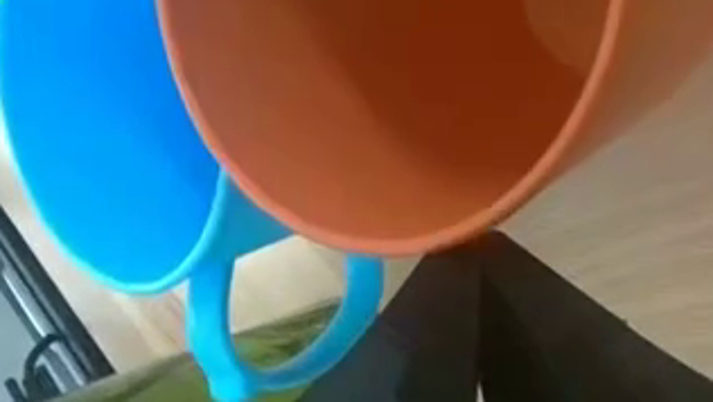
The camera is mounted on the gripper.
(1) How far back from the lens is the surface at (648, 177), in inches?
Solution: 6.9 inches
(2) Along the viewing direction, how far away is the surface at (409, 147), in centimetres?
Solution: 13.8 centimetres
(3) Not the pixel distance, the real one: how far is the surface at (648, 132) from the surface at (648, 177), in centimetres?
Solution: 1.1 centimetres
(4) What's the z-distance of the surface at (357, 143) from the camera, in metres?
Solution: 0.133 metres
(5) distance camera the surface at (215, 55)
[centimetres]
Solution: 12.4 centimetres
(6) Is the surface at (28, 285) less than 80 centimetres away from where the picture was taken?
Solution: yes
